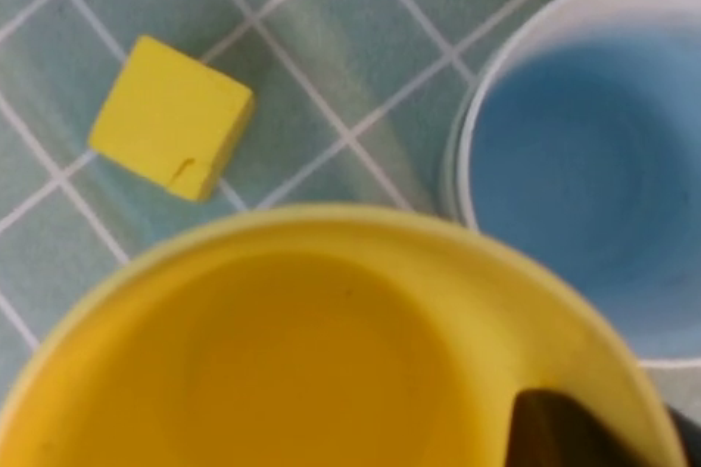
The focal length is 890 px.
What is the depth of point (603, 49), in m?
0.221
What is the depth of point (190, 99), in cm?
24.3
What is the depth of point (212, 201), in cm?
27.7
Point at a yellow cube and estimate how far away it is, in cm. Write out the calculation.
Pixel: (173, 118)
Endpoints: (143, 175), (201, 64)
Apparent span = √((201 − 143)² + (175 − 64)²) = 125 px
Physical span ≈ 3.4 cm
Distance from the camera = focal length × physical span / apparent span = 890 × 3.4 / 125 = 24.2 cm
